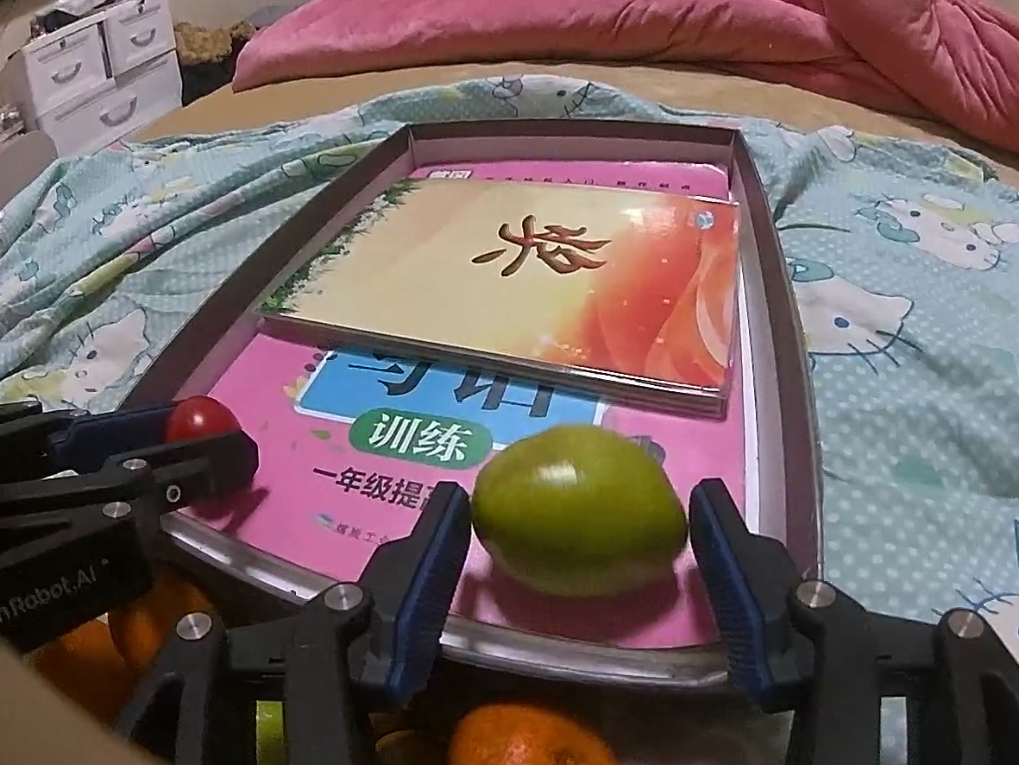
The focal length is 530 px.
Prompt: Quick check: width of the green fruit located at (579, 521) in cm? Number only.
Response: 4.3

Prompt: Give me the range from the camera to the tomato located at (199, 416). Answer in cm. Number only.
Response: 13.6

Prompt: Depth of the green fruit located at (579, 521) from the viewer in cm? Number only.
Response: 10.0

